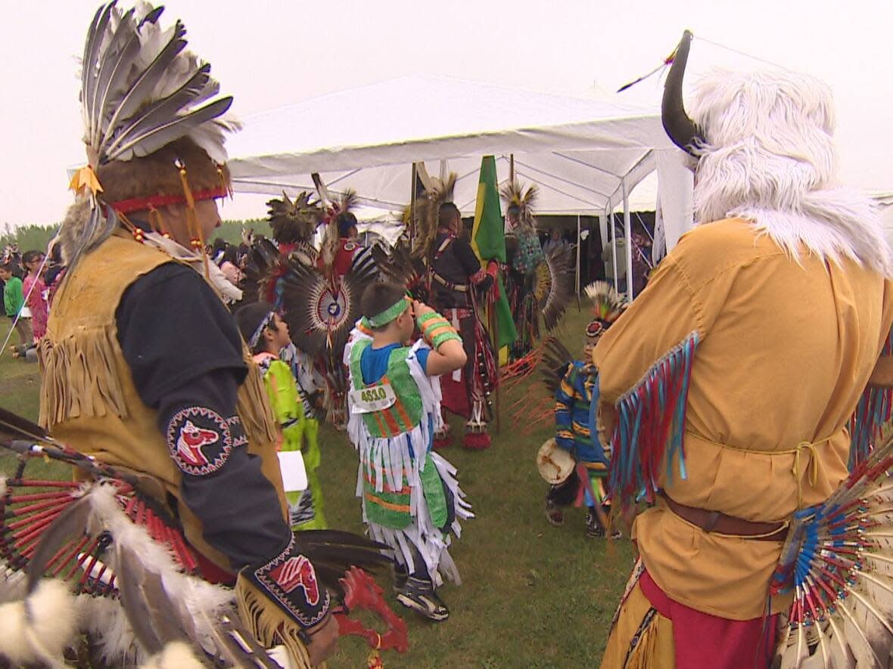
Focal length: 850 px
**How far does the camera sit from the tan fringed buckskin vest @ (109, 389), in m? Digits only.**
1.42

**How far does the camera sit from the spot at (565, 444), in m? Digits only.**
3.22

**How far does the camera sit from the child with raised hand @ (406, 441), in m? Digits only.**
2.73

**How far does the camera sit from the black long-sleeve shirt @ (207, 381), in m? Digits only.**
1.40

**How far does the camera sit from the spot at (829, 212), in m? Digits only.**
1.56

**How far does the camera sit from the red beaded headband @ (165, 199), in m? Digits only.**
1.56

